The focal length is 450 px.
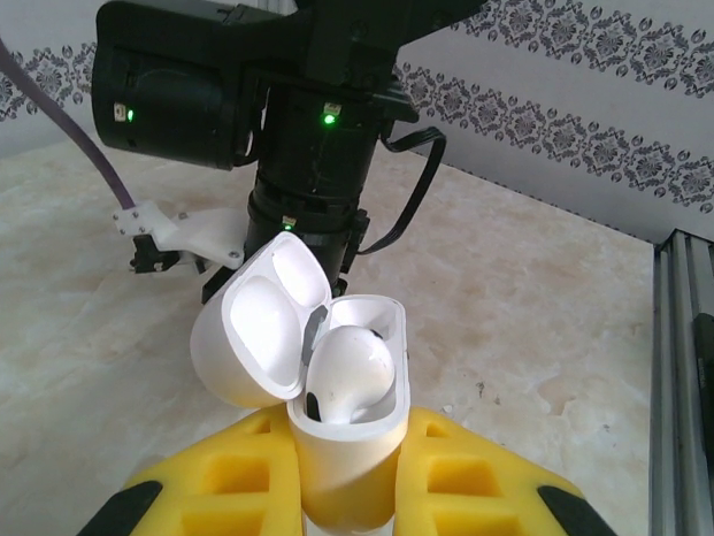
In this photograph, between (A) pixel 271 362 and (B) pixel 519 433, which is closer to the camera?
(A) pixel 271 362

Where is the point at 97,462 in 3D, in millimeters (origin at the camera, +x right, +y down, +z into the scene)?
(-157, 118, 266)

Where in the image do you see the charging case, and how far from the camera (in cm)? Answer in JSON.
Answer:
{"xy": [347, 451], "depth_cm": 7.1}

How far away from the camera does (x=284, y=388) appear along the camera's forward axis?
75mm

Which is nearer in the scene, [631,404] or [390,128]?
[390,128]

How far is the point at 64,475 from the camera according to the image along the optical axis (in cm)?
25.7

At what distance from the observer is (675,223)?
0.653 meters

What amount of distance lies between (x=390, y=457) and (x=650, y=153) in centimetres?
70.8

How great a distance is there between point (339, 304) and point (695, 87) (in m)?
0.670

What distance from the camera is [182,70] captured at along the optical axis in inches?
7.41

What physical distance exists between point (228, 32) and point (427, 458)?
0.179 meters

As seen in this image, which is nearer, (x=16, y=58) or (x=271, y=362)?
(x=271, y=362)

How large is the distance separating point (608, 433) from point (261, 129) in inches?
13.28

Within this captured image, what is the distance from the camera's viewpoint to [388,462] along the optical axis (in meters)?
0.074

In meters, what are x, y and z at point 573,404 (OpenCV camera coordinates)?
(0.175, 0.111, 0.368)

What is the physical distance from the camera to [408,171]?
659 mm

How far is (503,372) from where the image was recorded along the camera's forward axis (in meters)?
0.382

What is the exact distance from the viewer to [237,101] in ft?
0.640
